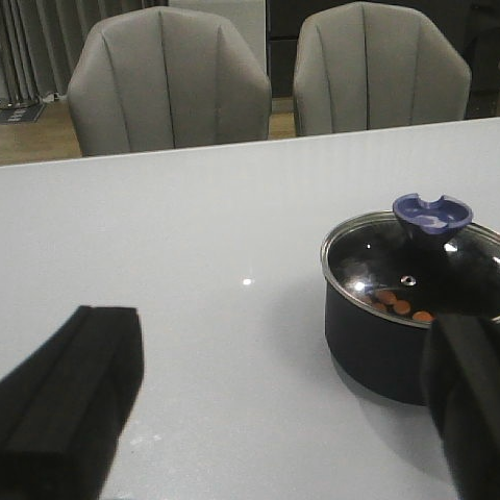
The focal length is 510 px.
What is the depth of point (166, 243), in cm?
62.2
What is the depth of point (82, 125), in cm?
115.6
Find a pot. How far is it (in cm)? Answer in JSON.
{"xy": [408, 265], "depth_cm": 40.1}
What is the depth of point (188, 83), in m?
1.276
